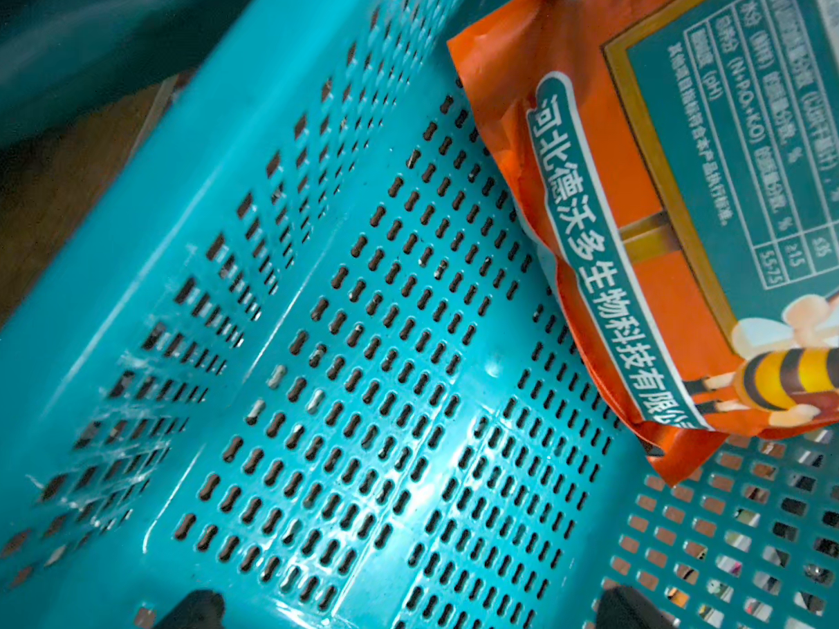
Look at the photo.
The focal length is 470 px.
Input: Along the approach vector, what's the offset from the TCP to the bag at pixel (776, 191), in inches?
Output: 2.9 inches
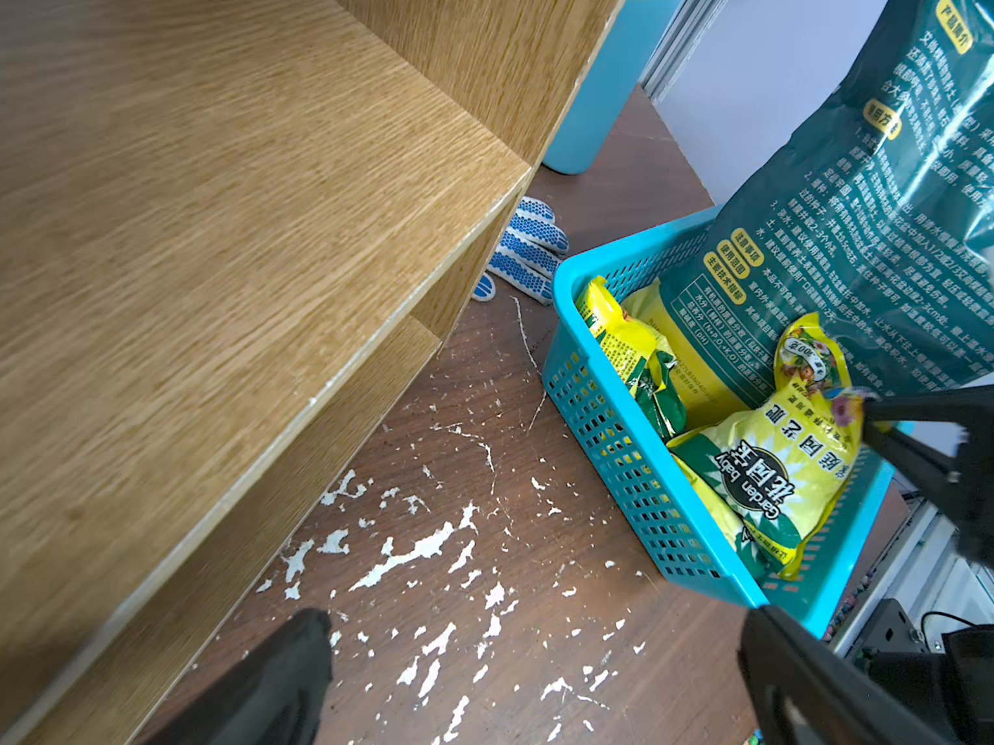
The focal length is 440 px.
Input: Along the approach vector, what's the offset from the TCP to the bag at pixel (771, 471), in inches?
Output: 6.5 inches
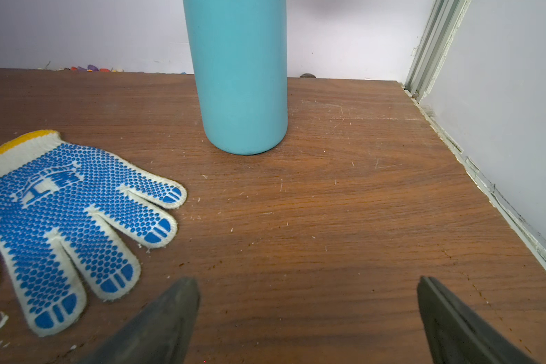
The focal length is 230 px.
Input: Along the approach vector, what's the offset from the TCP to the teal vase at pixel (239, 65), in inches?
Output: 6.1 inches
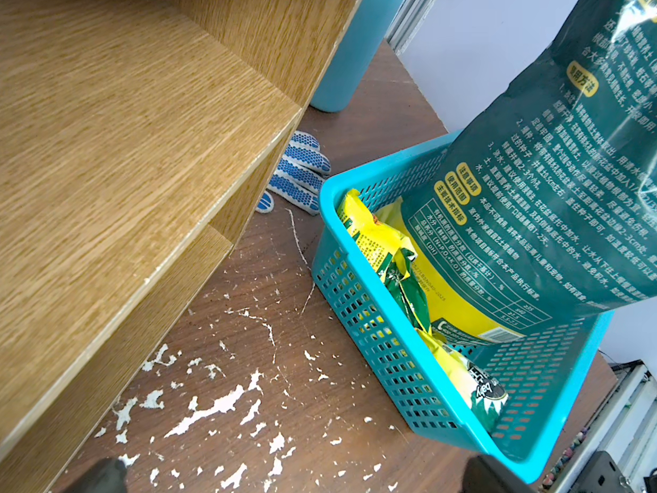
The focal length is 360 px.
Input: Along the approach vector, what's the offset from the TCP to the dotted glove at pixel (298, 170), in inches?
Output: 15.2 inches
